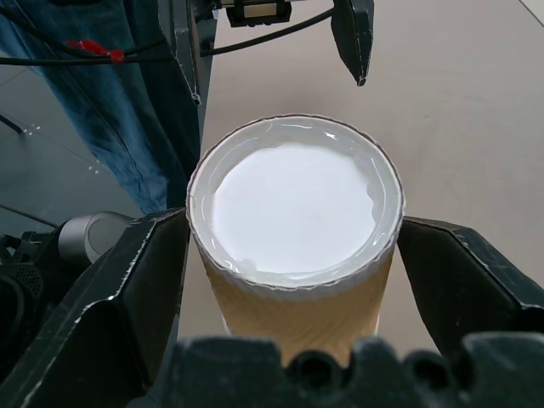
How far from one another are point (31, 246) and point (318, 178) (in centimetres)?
40.7

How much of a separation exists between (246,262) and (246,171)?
28 millimetres

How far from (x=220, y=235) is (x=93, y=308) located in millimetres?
33

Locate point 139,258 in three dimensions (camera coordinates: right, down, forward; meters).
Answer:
(-0.026, 0.011, 0.068)

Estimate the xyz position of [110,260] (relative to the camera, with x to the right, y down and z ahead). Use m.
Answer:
(-0.031, 0.011, 0.065)

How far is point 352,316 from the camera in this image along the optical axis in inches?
3.29

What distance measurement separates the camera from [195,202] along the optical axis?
87 mm

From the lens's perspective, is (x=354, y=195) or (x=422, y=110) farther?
(x=422, y=110)

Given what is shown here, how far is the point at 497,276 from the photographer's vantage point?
0.06 metres

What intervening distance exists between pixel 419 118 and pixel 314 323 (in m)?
0.29

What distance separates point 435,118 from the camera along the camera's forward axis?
31.6cm

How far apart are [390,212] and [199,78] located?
96 millimetres

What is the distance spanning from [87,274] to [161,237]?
2.2cm

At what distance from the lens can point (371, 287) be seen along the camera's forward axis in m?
0.08

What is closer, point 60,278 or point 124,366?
point 124,366

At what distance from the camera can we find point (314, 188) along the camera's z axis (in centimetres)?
8.8

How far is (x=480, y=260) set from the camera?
0.217 feet

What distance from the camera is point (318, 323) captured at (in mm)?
80

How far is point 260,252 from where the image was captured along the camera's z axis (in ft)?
0.26

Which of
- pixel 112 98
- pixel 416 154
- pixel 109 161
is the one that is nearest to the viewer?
pixel 416 154

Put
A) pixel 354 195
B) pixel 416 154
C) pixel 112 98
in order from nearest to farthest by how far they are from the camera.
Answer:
pixel 354 195
pixel 416 154
pixel 112 98

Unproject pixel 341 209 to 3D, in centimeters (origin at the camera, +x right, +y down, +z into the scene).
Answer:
(1.8, 0.2, 8.2)
